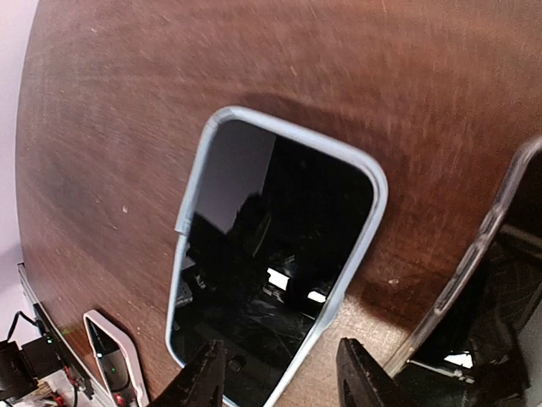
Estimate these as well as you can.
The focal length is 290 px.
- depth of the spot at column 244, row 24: 11 cm
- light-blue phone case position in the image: column 191, row 182
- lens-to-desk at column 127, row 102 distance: 16 cm
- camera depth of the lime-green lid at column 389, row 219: lime-green lid not found
